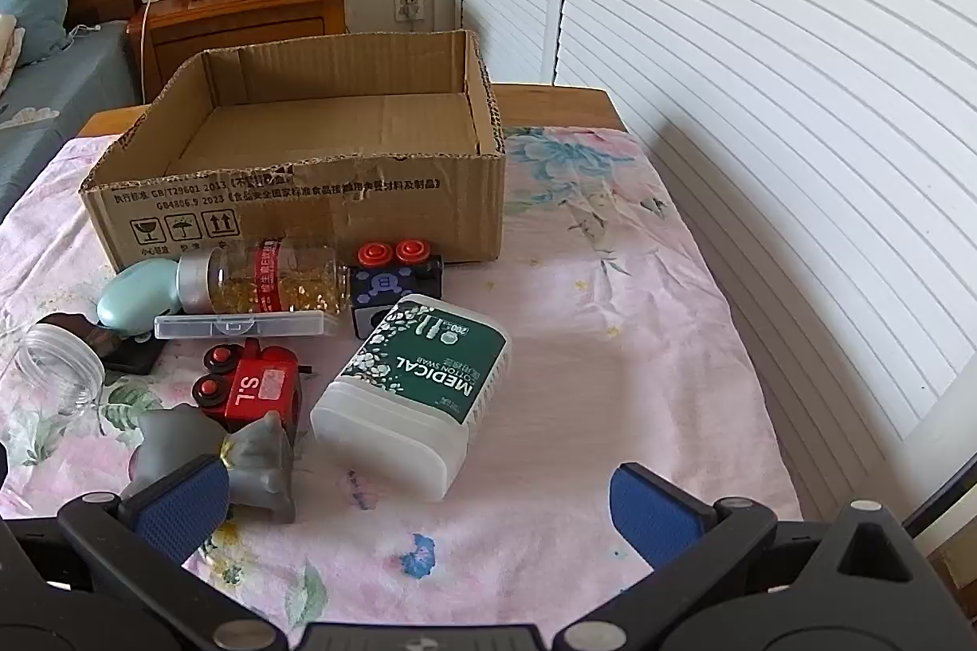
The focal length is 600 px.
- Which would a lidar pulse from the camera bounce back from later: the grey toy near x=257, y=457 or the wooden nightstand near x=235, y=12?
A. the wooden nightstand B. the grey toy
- A
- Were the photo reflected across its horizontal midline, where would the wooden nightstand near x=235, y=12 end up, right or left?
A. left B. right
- A
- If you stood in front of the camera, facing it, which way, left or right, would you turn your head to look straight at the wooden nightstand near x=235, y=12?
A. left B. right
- B
